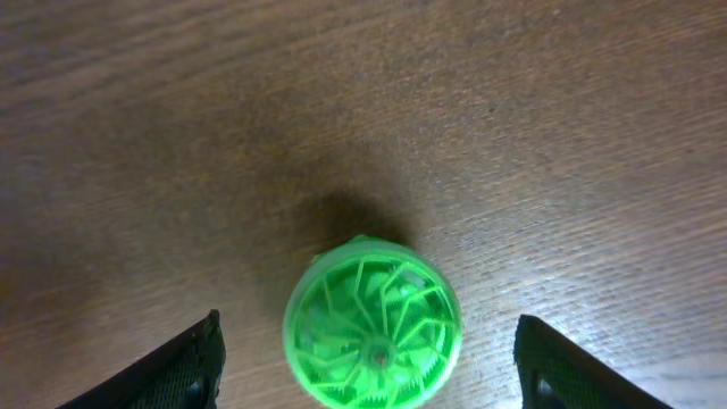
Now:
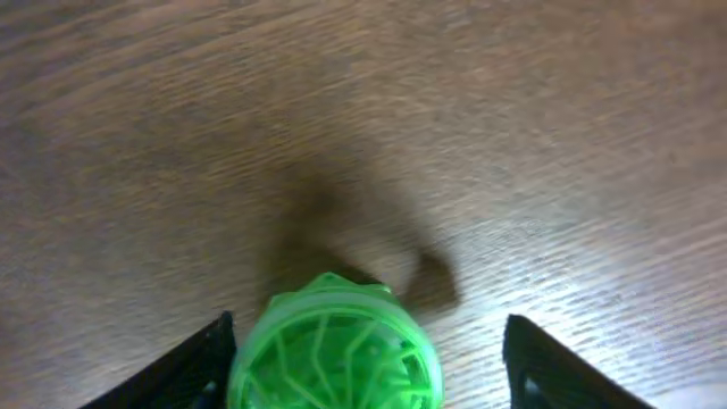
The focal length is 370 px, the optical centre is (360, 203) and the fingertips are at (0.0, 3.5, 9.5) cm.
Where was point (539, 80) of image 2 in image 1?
[578, 80]
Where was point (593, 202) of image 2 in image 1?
[620, 186]
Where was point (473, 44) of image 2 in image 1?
[525, 48]
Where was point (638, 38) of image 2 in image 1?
[664, 48]
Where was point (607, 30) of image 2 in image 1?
[637, 41]
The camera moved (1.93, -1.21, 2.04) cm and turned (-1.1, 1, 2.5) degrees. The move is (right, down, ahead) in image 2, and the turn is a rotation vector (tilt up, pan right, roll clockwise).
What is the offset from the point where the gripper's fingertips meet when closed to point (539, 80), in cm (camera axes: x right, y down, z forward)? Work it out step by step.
In image 1: (578, 80)
Lens distortion: small
With the camera's turn undone = (578, 80) rotated by (1.1, -1, -2.5) degrees = (565, 64)
Shift in x = 565 - 539 = 26 px
Pixels from centre = 565 - 360 = 205 px
Depth = (focal length · move right - pixels from centre · move ahead) / shift = (370 · 1.93 - 205 · 2.04) / 26 = (714.1 - 418.2) / 26 = 295.9 / 26 = 11.4 cm
Right of the camera = (x - centre x) · depth / focal length = (539 - 360) · 11.4 / 370 = 5.5 cm
Down from the camera = (y - centre y) · depth / focal length = (80 - 203) · 11.4 / 370 = -3.8 cm
Offset = (right, down, depth) - fingertips = (5.5, -3.8, 11.4) - (0.0, 3.5, 9.5) = (5.5, -7.3, 1.9) cm
Would closing now pinch that exact spot? no
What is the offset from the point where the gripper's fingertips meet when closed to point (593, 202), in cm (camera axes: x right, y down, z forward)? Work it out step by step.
In image 1: (620, 186)
Lens distortion: small
With the camera's turn undone = (620, 186) rotated by (1.1, -1, -2.5) degrees = (610, 168)
Shift in y = 168 - 202 = -34 px
Pixels from centre = 168 - 203 = -35 px
Depth = (focal length · move down - pixels from centre · move ahead) / shift = (370 · (-1.21) - (-35) · 2.04) / (-34) = (-447.7 - (-71.4)) / (-34) = -376.3 / (-34) = 11.1 cm
Right of the camera = (x - centre x) · depth / focal length = (593 - 360) · 11.1 / 370 = 7.0 cm
Down from the camera = (y - centre y) · depth / focal length = (202 - 203) · 11.1 / 370 = 0.0 cm
Offset = (right, down, depth) - fingertips = (7.0, 0.0, 11.1) - (0.0, 3.5, 9.5) = (7.0, -3.5, 1.6) cm
Would closing now pinch that exact spot? no
